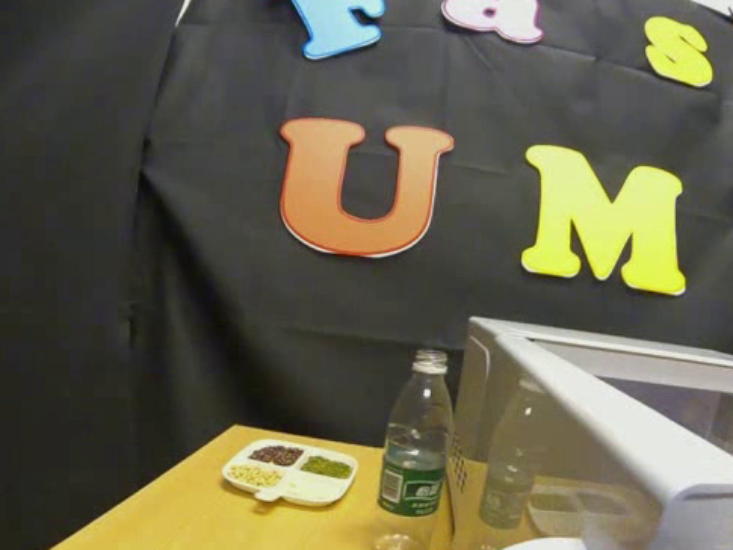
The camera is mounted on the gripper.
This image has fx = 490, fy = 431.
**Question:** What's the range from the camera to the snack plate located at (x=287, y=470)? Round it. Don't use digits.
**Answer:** Fifty-one centimetres

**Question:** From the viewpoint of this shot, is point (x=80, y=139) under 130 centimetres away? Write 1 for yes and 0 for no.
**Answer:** 1

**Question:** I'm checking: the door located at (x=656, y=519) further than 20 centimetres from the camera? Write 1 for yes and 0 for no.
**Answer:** 0

